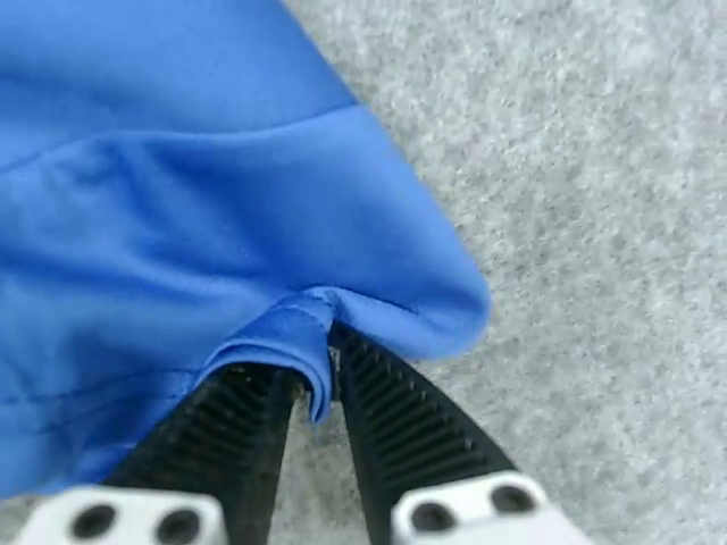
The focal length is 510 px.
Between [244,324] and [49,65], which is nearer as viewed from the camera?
[49,65]

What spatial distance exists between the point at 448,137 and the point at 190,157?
0.179 feet

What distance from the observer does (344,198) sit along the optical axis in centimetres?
10.6

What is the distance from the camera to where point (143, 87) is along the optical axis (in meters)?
0.095

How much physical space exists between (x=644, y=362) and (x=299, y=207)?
0.346 feet

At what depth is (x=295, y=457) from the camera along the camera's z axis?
131 mm

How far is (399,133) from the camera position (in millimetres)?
111

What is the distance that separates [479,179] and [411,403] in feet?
0.173

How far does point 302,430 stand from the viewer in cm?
12.9

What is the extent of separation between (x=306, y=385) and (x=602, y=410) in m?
0.087

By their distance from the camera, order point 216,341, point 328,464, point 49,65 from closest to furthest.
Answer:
point 49,65 < point 216,341 < point 328,464

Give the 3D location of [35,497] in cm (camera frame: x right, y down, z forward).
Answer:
(-7.2, 5.2, 11.6)

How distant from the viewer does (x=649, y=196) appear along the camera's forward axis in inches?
5.01

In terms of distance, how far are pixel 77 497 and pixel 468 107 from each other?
0.331 feet

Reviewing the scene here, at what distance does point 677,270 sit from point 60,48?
14.8cm

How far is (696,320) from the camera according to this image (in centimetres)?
14.2

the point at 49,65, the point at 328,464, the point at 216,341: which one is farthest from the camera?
the point at 328,464

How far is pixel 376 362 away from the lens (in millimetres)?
109

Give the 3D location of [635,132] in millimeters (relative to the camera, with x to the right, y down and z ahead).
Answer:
(65, -31, 121)

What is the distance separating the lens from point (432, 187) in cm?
11.6

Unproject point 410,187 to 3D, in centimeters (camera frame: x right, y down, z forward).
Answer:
(1.1, -1.6, 10.8)

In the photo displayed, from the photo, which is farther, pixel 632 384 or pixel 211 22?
pixel 632 384
